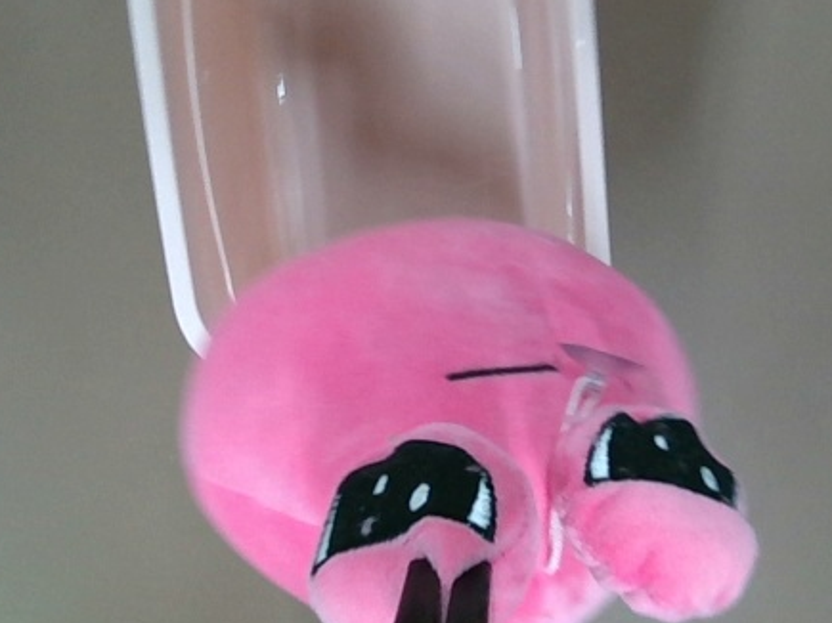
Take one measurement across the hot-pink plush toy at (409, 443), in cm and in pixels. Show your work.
Physical span ≈ 14.5 cm
Opposite edges: (191, 480), (693, 397)
Span in pixels = √((693 − 191)² + (480 − 397)²) = 509 px
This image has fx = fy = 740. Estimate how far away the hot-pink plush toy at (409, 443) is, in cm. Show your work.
Depth = focal length × physical span ÷ span in pixels = 740 × 14.5 ÷ 509 = 21.1 cm
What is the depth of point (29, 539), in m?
0.561
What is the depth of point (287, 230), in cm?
52.5
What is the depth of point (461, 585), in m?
0.148
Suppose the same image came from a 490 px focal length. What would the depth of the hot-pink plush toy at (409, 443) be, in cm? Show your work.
Depth = focal length × physical span ÷ span in pixels = 490 × 14.5 ÷ 509 = 14.0 cm
